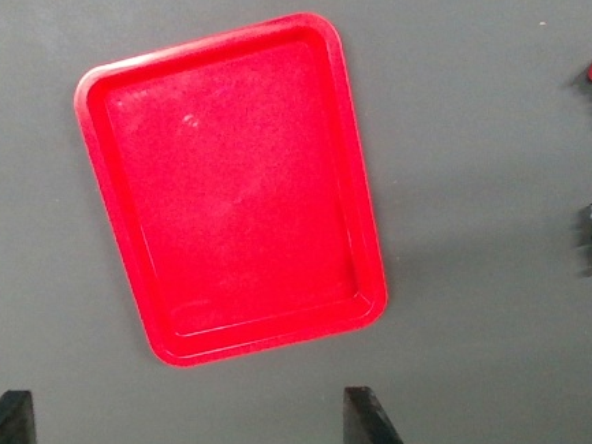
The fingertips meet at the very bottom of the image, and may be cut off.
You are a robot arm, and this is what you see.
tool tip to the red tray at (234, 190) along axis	407mm
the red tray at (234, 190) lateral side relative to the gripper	Right
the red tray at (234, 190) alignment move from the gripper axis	20mm to the right; 61mm up
